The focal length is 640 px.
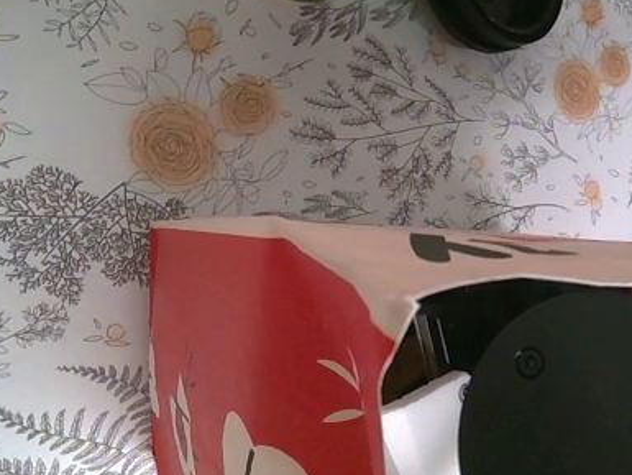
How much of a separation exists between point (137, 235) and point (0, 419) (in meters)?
0.10

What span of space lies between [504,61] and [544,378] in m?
0.32

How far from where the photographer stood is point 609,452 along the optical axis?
10.2cm

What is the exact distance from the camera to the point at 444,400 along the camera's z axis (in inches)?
5.11

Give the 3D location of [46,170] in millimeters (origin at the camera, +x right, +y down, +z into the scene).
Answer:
(-116, -28, 296)

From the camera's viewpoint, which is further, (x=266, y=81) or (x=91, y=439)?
(x=266, y=81)

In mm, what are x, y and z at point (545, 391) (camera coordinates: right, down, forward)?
(43, 29, 114)

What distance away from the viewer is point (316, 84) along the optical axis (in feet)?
1.13

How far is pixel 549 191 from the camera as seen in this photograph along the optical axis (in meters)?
0.40

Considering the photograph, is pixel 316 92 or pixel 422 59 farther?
pixel 422 59

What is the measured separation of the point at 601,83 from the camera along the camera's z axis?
42.1cm

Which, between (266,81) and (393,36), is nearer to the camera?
(266,81)

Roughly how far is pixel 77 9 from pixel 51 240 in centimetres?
10.3

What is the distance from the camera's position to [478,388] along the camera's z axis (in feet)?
0.41

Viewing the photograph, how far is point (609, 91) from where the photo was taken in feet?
1.39

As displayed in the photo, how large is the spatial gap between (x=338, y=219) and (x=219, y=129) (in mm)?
76

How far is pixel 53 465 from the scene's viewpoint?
0.944 ft

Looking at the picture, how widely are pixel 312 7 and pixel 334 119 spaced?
0.190ft

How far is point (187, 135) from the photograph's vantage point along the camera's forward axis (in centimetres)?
32.0

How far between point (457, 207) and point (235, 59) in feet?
0.48

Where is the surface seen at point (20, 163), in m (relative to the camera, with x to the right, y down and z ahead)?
(-0.126, -0.031, 0.293)

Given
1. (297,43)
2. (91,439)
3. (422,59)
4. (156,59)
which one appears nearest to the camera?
(91,439)

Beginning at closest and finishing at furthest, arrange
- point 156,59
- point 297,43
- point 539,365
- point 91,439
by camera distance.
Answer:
point 539,365, point 91,439, point 156,59, point 297,43
